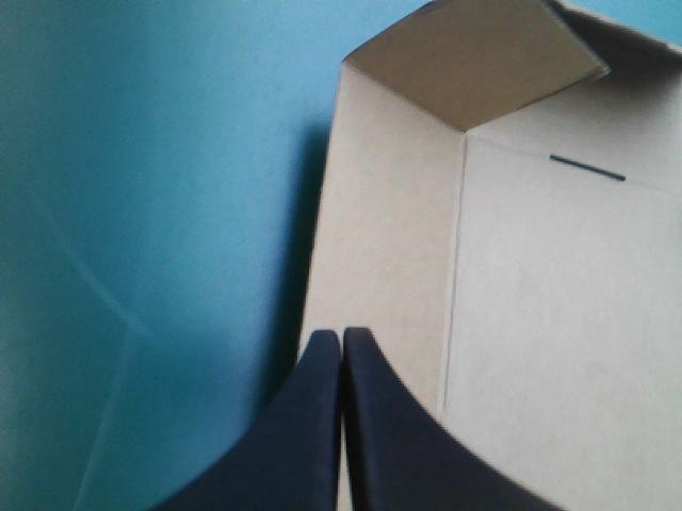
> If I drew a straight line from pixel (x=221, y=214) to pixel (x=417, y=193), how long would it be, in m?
0.107 meters
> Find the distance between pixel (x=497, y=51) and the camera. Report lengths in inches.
9.4 inches
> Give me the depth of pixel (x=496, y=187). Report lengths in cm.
32.2 centimeters
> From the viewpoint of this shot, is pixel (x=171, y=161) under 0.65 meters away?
Yes
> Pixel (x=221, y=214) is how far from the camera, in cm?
26.9 centimeters
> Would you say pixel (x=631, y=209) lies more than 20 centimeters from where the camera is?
Yes
